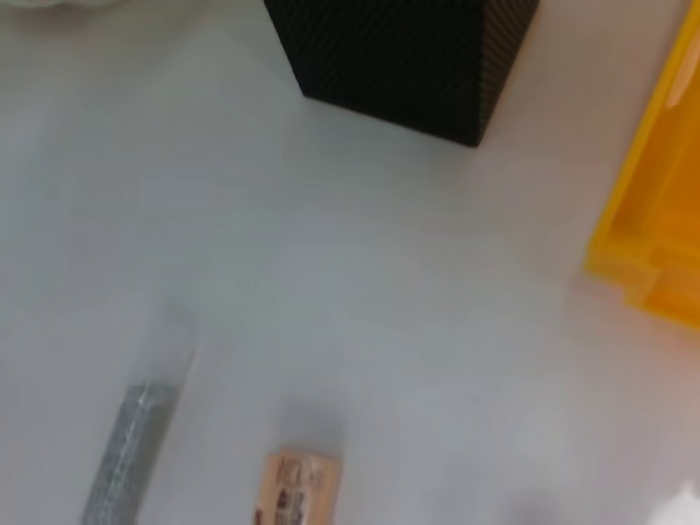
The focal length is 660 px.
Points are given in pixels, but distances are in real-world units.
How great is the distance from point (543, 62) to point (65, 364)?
0.654 ft

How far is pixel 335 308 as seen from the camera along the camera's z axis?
0.731 feet

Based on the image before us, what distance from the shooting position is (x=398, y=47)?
196mm

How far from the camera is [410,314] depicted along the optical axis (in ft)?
0.716

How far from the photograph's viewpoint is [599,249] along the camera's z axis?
16.3cm

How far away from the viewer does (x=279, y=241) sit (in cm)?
23.4

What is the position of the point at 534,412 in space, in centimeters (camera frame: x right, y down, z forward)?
(5.4, 4.5, 20.3)

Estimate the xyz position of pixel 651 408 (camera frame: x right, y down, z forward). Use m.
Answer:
(0.087, 0.043, 0.198)

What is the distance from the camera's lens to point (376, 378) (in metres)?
0.213

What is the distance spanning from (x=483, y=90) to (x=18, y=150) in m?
0.182

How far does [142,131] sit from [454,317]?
5.50 inches

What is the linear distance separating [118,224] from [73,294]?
0.097ft

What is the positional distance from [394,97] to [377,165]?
0.084 ft

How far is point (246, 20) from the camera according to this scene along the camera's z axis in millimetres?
266

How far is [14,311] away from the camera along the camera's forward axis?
24.1cm

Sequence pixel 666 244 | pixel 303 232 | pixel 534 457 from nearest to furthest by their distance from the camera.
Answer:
pixel 666 244 → pixel 534 457 → pixel 303 232

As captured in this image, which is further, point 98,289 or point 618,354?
point 98,289

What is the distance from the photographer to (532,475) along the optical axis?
7.76 inches

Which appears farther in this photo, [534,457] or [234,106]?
[234,106]

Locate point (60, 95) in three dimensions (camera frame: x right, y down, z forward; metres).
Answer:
(-0.119, -0.068, 0.268)

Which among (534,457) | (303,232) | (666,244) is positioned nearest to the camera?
(666,244)

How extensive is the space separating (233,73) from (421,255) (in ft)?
0.348

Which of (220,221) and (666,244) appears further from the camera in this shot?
(220,221)
